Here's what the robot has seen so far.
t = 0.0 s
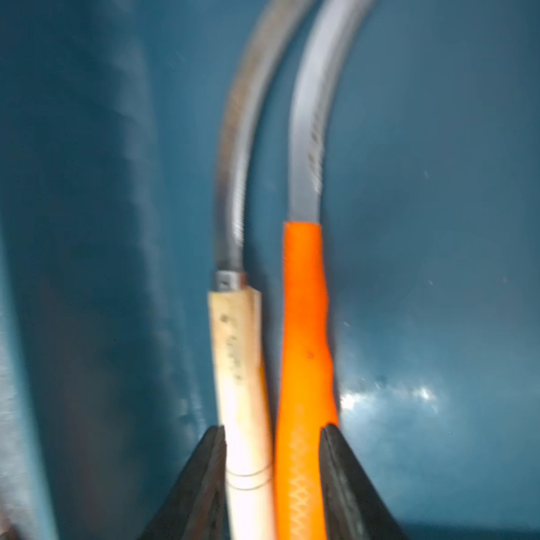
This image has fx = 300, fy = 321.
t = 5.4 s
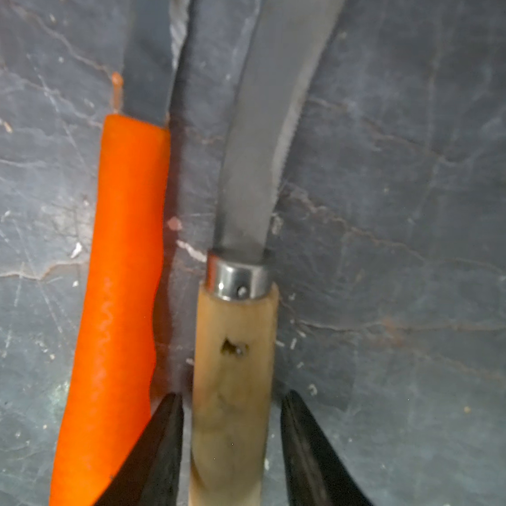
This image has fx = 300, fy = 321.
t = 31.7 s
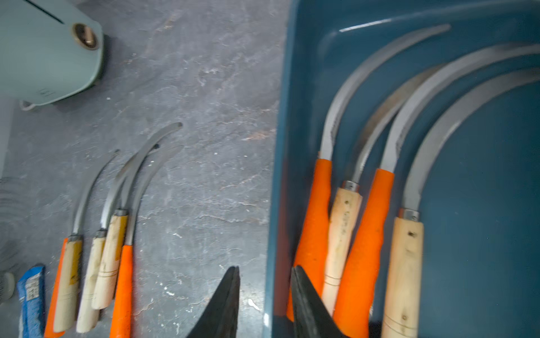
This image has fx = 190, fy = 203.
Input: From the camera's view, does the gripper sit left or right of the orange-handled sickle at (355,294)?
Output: left
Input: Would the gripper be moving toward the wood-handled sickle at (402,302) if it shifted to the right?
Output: yes
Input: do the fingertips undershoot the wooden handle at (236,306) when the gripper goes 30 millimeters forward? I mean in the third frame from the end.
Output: yes
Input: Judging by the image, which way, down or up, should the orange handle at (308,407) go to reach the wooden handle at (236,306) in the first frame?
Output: up
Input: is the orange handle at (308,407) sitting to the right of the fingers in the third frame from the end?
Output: yes
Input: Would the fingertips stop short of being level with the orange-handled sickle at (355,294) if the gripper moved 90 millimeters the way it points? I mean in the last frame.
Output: no
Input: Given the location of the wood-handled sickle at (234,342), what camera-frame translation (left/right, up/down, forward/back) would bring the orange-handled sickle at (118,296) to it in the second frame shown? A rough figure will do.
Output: 29 millimeters right, then 9 millimeters down, then 7 millimeters back
